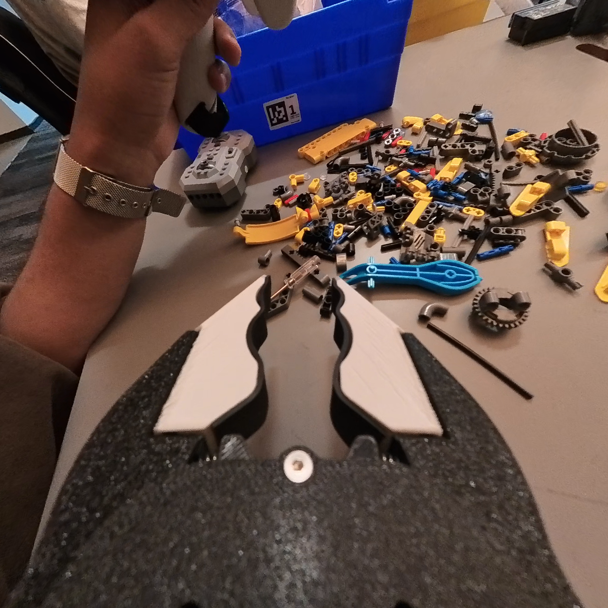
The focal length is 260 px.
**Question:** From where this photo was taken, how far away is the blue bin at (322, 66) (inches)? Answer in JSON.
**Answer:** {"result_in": 10.6}

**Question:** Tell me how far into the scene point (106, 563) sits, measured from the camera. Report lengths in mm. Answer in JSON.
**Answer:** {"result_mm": 40}

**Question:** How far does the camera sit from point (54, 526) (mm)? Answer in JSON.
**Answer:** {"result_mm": 47}

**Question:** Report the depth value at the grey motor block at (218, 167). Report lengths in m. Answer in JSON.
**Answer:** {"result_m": 0.259}

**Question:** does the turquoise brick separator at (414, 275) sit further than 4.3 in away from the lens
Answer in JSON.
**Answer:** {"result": true}

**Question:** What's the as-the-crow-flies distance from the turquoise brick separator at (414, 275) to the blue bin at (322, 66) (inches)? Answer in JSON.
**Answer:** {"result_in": 10.0}

